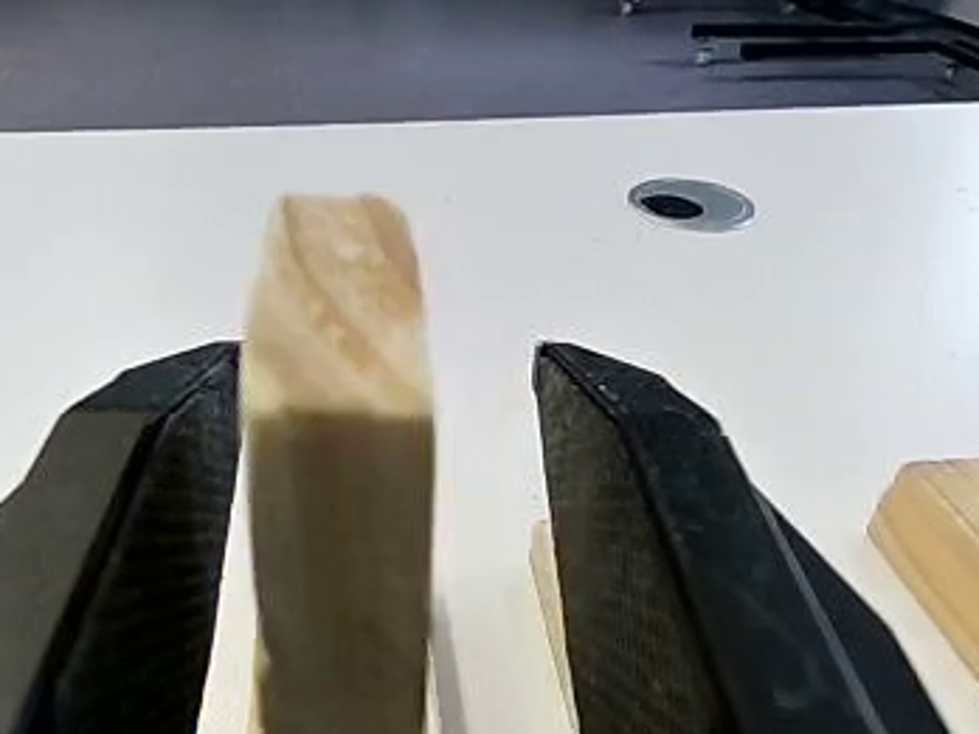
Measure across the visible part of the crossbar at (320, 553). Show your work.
True size ≈ 1.5 cm
Edges: (252, 557), (429, 548)
Size in the image = sqrt((429 - 252)^2 + (557 - 548)^2) = 177 px
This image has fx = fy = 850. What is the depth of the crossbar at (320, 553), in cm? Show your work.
Depth = focal length * true size / size in the image = 850 * 1.5 / 177 = 7.2 cm
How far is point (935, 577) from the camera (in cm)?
20.6
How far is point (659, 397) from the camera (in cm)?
8.2
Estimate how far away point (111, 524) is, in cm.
6.4
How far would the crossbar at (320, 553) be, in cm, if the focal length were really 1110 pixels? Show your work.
Depth = focal length * true size / size in the image = 1110 * 1.5 / 177 = 9.4 cm
